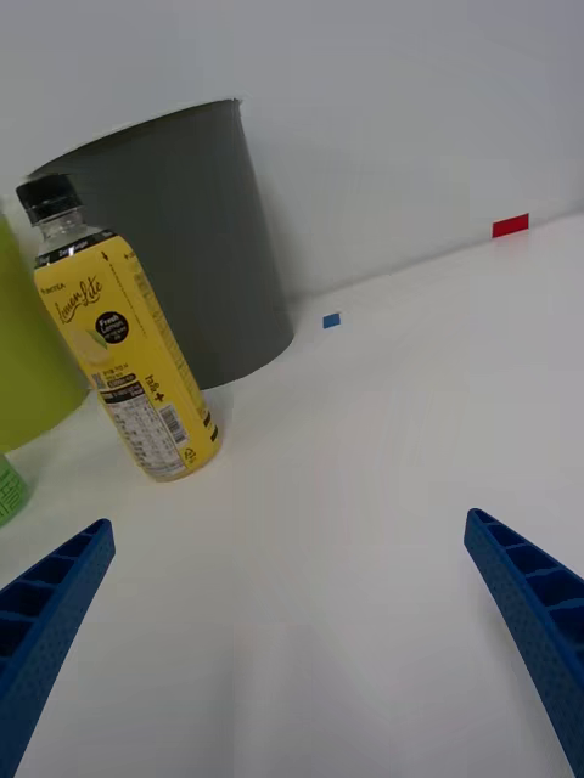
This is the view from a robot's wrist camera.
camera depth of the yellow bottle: 11.6 inches
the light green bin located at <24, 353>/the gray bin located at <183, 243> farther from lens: the light green bin
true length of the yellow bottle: 7.9 inches
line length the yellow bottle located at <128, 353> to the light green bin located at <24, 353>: 10.4 inches
